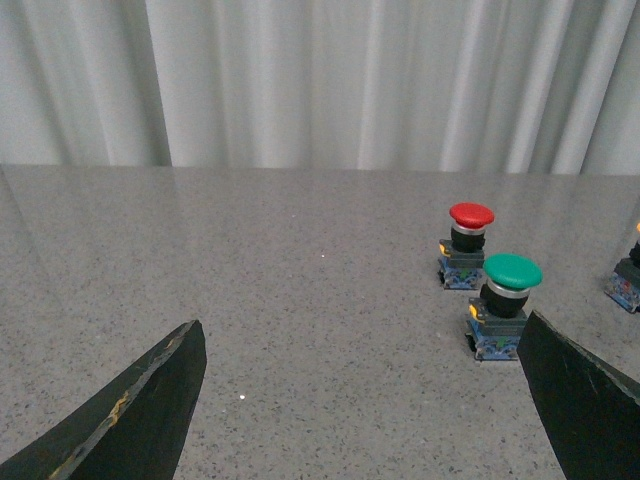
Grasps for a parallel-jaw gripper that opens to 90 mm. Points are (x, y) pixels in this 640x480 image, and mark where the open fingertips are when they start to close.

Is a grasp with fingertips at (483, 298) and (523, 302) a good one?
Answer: No

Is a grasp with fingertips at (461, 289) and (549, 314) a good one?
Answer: Yes

